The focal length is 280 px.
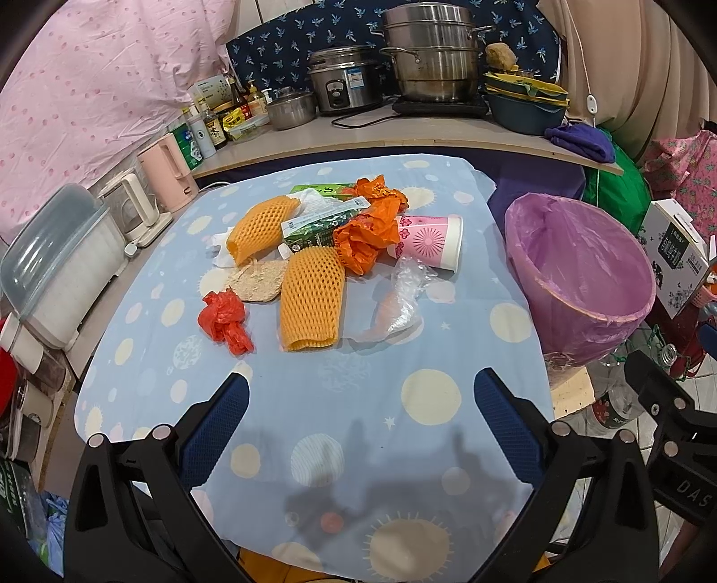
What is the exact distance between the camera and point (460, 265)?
1.037ft

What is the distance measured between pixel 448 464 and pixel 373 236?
22.7cm

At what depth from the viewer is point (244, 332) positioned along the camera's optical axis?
0.281m

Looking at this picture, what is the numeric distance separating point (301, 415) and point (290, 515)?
0.308ft

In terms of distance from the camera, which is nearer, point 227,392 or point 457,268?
point 227,392

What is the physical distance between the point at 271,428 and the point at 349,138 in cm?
63.8

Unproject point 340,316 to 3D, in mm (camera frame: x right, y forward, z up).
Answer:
(-20, 291, -27)

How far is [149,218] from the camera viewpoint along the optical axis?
591 mm

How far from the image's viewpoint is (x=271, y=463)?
0.647 feet

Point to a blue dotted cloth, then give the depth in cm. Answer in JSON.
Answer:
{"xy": [314, 404], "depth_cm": 23.2}

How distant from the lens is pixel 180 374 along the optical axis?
27.1 centimetres

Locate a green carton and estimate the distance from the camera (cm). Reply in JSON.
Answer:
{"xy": [323, 224], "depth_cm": 33.6}

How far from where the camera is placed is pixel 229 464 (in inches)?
7.78

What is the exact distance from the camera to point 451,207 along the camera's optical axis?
39.5cm

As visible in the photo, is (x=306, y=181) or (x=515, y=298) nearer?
(x=515, y=298)

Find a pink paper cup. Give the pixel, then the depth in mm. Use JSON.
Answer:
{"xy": [430, 240], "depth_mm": 289}

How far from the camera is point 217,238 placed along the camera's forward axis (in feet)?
1.279

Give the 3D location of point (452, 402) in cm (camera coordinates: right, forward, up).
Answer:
(8.0, 21.4, -9.5)

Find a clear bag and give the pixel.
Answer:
(399, 301)

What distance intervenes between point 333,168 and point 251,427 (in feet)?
1.672

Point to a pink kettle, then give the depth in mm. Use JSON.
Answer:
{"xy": [166, 173], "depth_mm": 629}

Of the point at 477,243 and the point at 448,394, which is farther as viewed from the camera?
the point at 477,243

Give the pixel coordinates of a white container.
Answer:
[58, 265]
